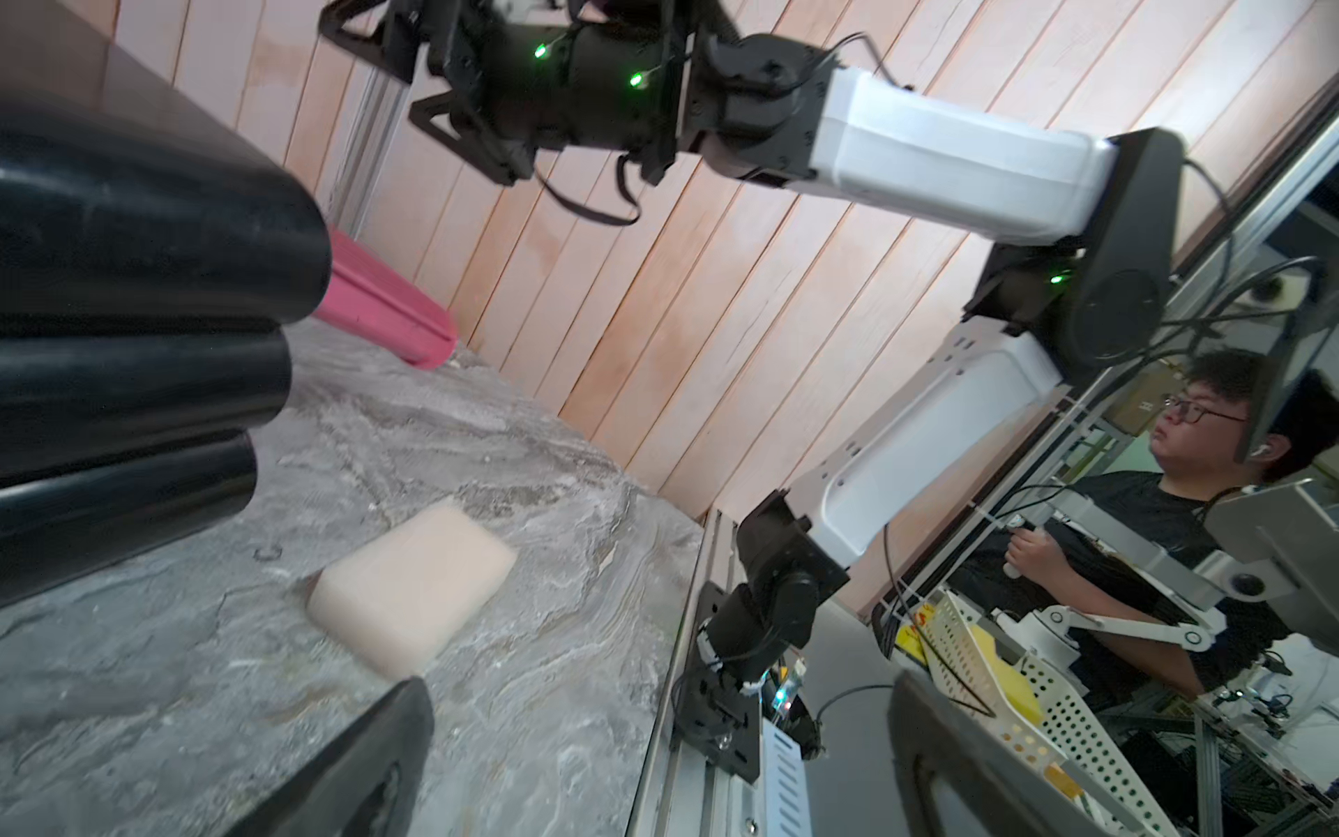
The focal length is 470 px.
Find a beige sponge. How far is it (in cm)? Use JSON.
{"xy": [397, 597], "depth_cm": 26.1}
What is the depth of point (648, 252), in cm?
68.0
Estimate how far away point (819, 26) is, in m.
0.587
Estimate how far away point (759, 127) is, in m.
0.247
